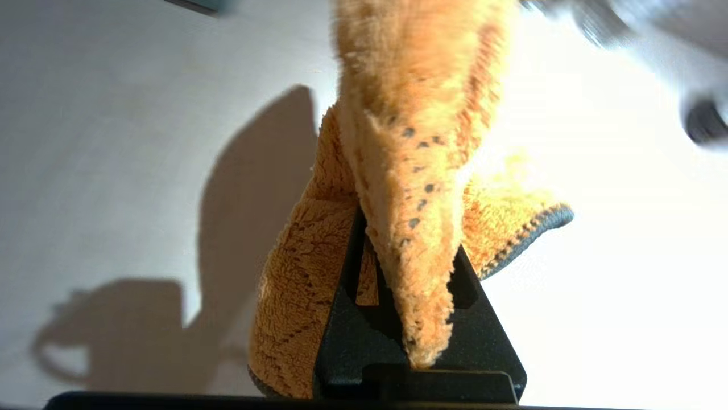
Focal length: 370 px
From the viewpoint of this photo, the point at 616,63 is 17.4 in away.
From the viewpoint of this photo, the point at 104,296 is 9.9 in away.
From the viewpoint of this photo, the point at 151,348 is 10.0 in away.
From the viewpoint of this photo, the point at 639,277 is 15.1 in away.
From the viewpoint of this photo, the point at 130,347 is 9.9 in away.
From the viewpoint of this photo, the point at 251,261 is 11.1 in away.
